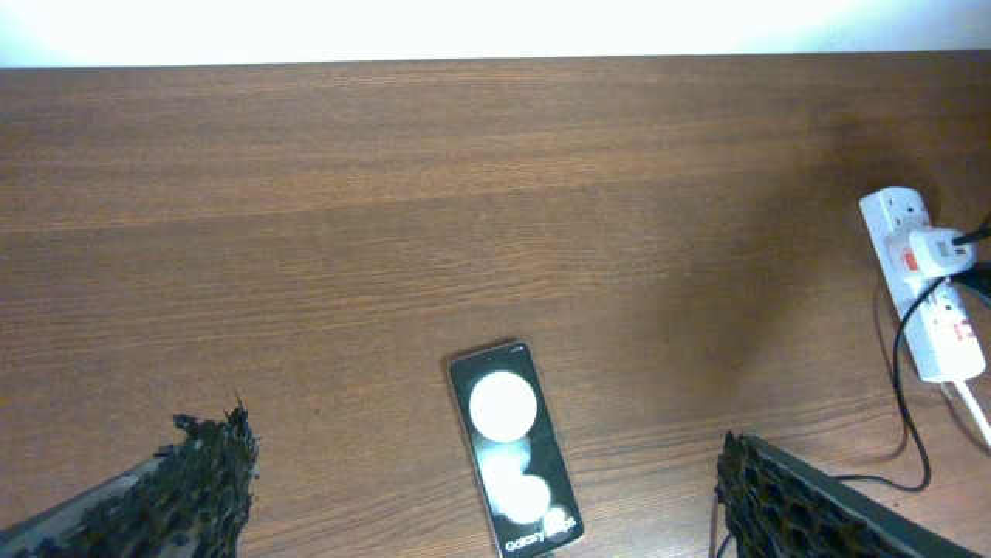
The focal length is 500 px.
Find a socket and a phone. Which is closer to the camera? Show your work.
Socket: pixel (948, 355), depth ≈ 50.3 cm
Phone: pixel (528, 493), depth ≈ 40.6 cm
Compare the depths: 40.6 < 50.3
Closer: phone
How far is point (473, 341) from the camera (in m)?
0.43
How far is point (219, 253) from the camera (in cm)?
41.0
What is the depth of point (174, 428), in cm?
37.1
